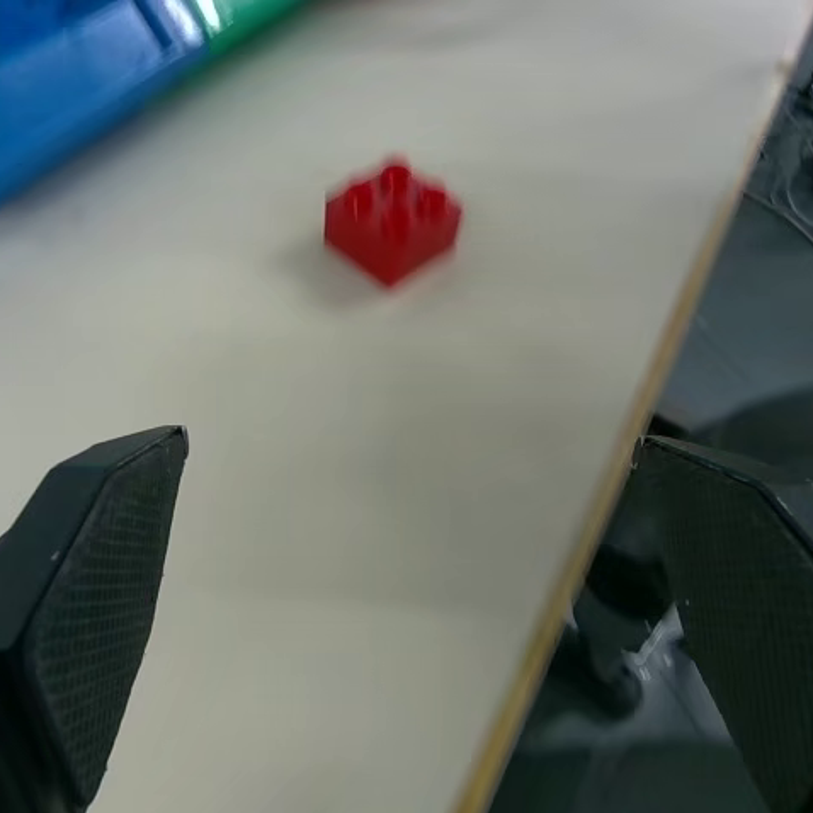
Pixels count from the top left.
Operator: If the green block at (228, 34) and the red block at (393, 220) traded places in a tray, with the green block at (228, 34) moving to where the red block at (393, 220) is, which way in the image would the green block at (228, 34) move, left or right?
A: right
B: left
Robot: A
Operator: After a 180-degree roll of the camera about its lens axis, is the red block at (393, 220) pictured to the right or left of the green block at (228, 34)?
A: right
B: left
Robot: B
